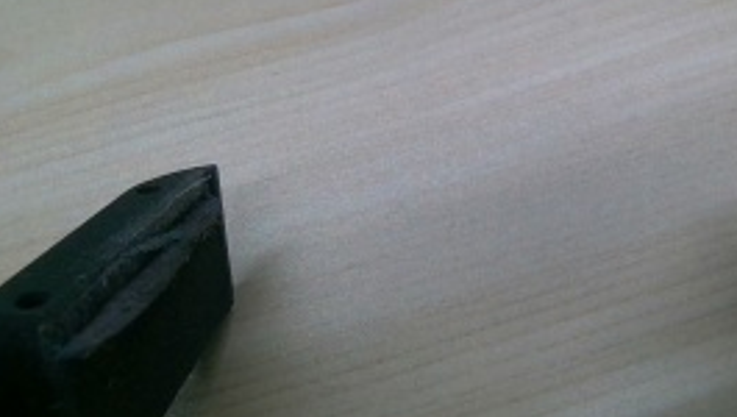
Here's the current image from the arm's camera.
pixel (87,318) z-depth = 67 mm
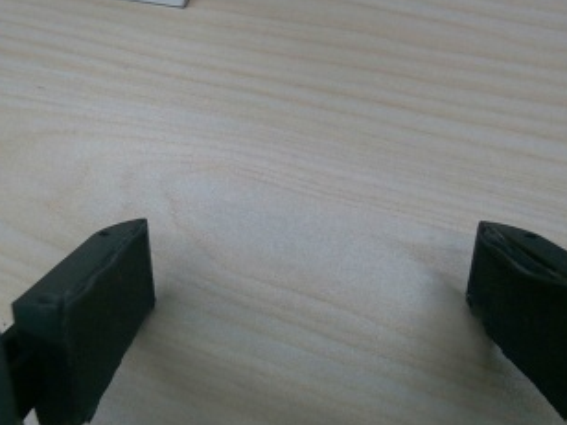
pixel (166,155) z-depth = 123 mm
